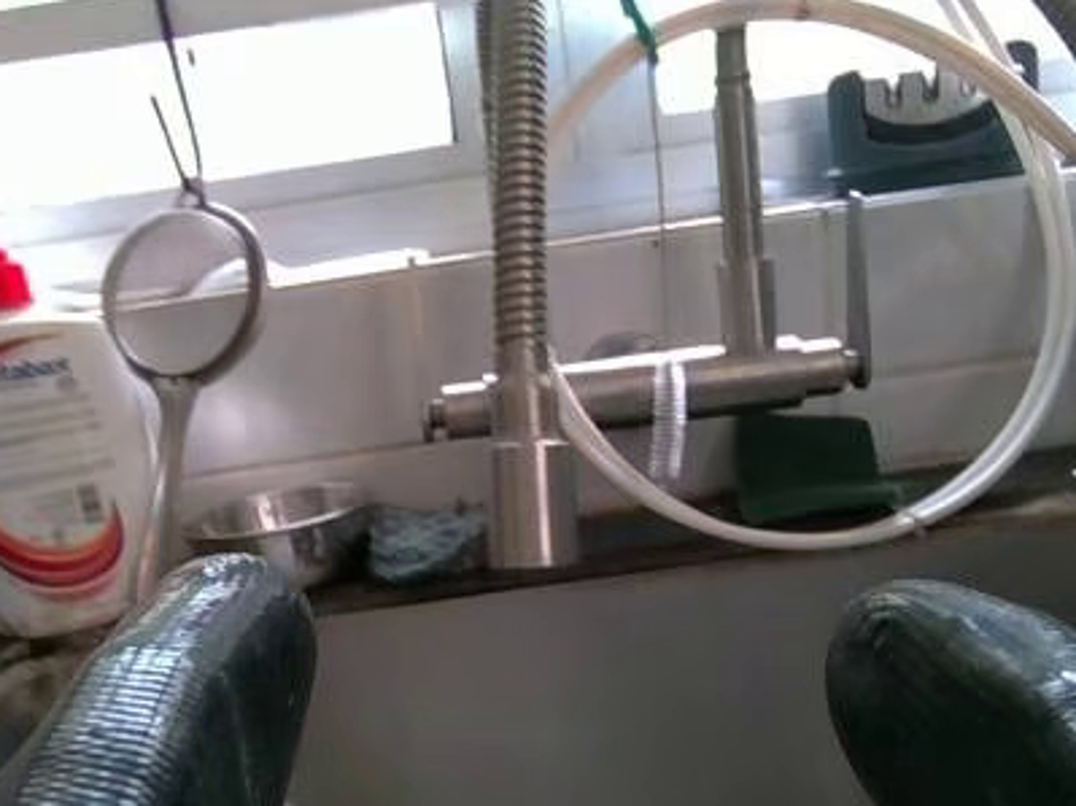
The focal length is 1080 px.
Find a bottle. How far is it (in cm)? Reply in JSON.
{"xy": [28, 408], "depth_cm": 44.0}
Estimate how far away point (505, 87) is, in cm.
28.0
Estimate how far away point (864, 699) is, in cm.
9.9
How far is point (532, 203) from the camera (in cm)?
27.8
